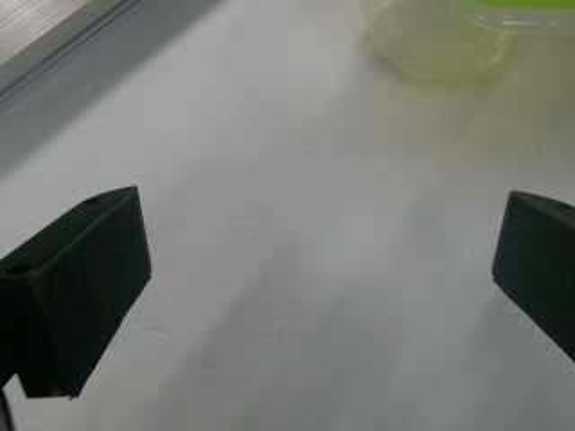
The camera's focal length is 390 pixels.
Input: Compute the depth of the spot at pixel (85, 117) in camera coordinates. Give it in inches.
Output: ~7.2 in
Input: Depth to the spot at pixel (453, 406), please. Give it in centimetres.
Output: ~11.2 cm
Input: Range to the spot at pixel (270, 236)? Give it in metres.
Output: ~0.143 m
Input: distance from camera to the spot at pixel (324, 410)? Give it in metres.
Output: ~0.116 m
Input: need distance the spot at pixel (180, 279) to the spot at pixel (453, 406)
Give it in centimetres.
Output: ~9.7 cm
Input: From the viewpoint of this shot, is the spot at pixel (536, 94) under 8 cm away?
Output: no
